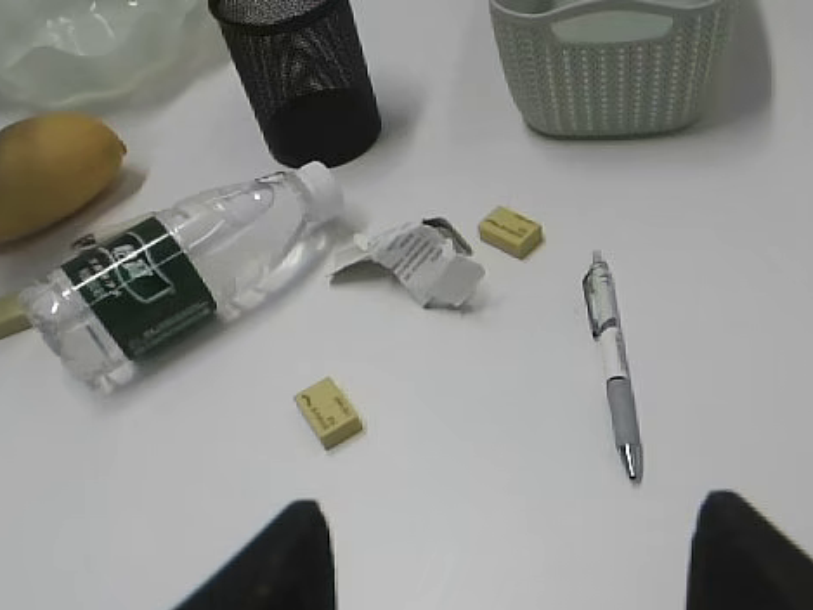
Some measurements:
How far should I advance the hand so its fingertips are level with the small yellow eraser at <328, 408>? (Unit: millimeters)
280 millimeters
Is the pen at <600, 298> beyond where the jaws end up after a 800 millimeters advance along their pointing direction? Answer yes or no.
No
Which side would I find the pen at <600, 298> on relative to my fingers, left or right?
Right
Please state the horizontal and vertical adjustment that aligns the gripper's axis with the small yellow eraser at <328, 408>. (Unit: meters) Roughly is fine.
0.09 meters left and 0.11 meters down
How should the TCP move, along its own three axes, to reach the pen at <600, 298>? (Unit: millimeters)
52 millimeters right, 72 millimeters down and 327 millimeters forward
